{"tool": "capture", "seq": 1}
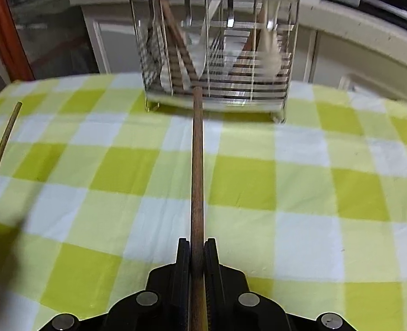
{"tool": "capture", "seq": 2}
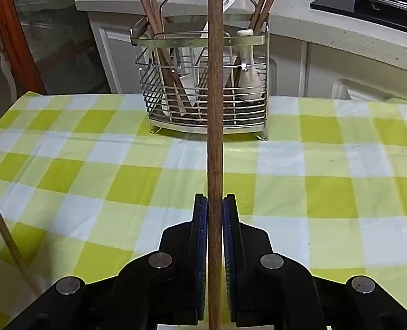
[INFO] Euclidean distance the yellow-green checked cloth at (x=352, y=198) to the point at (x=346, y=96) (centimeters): 28.2
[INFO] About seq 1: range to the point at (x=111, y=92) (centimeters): 34.9
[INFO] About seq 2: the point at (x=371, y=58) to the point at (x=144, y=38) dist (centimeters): 34.8
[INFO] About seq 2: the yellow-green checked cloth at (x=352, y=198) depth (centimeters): 29.5
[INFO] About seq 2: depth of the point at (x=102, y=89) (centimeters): 127.9
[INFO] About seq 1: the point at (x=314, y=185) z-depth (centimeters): 22.9
